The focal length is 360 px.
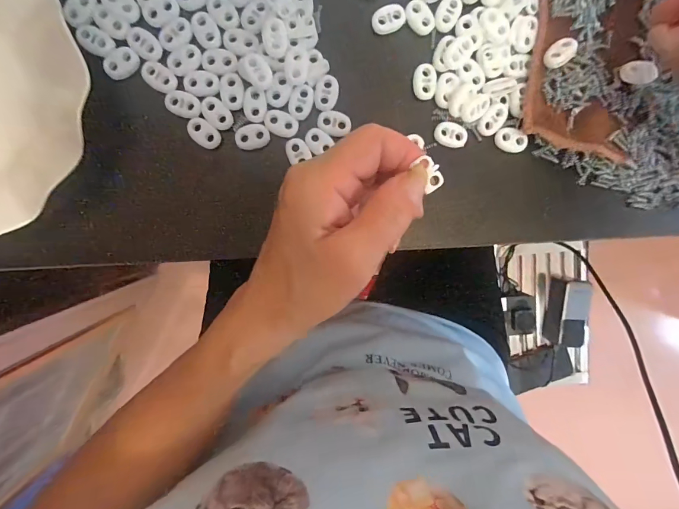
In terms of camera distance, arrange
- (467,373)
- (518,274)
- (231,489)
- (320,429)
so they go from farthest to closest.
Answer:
(518,274) > (467,373) > (320,429) > (231,489)

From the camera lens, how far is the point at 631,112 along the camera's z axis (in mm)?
250

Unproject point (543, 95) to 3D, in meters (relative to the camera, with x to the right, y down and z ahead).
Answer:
(0.139, -0.109, 0.244)

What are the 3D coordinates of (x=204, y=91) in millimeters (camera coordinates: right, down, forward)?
(-87, -106, 231)

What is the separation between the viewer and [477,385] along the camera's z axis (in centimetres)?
31.8

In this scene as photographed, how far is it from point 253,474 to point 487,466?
126 millimetres

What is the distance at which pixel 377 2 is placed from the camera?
0.776 feet

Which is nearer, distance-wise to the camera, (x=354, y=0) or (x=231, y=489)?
(x=231, y=489)

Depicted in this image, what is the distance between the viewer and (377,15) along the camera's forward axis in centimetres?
23.3

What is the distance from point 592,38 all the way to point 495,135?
8.9 cm

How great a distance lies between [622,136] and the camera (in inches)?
9.90

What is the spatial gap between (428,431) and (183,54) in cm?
28.0

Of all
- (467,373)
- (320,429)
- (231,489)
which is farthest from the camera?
(467,373)

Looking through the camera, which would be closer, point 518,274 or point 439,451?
point 439,451

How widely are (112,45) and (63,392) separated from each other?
72.9 centimetres

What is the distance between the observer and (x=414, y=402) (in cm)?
24.5

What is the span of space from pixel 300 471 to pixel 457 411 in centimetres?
11.1

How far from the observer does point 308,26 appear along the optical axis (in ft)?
0.75

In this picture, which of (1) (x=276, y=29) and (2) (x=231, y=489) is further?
(1) (x=276, y=29)

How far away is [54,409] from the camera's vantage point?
2.266ft

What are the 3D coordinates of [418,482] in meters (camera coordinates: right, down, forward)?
(0.041, 0.119, 0.187)

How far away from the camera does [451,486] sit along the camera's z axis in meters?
0.18

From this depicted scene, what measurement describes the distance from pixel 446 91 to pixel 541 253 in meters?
0.61
